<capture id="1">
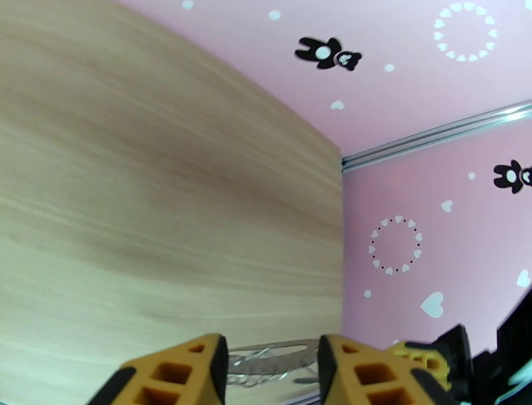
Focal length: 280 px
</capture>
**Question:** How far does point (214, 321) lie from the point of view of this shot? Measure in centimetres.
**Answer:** 41.7 cm.

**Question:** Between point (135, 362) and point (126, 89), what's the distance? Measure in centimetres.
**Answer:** ~43.8 cm

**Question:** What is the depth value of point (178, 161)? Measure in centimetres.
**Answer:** The depth is 43.1 cm.

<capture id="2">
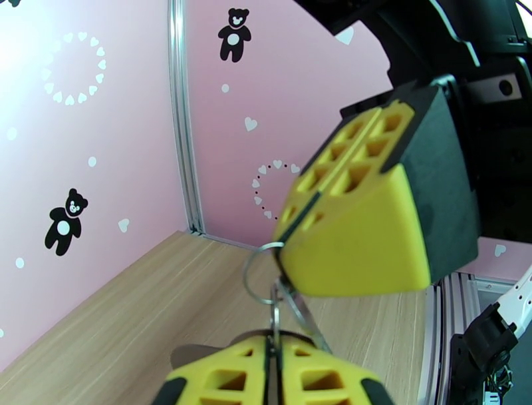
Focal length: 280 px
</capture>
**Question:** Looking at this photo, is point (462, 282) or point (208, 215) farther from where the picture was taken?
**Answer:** Farther: point (208, 215)

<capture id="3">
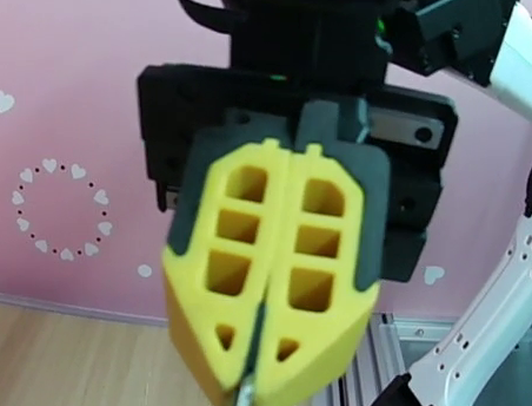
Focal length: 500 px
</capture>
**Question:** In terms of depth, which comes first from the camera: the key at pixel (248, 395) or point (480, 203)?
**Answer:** Looks like the key at pixel (248, 395).

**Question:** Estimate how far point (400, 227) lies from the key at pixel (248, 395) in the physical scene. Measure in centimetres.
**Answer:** It comes to 9.3 cm.

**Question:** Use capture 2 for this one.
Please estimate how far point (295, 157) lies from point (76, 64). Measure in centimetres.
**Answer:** Straight line: 56.8 cm.

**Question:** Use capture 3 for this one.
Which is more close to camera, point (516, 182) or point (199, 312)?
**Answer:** Point (199, 312) is nearer the lens.

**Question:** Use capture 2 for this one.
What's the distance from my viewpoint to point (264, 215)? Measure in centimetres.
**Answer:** Point (264, 215) sits about 74.9 cm away.

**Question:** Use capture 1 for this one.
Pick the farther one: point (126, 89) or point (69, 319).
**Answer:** Point (126, 89) is the more distant one.

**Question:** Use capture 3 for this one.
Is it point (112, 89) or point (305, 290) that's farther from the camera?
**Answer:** Point (112, 89) is further.

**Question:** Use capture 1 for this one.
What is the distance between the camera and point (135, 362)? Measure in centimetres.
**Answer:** About 6.3 cm.

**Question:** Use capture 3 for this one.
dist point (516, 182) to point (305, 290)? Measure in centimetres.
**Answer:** Around 66.0 cm.

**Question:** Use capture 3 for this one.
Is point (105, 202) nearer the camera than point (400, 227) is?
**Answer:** No.

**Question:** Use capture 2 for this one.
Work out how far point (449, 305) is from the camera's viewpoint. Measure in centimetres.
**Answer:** Close to 46.1 cm.

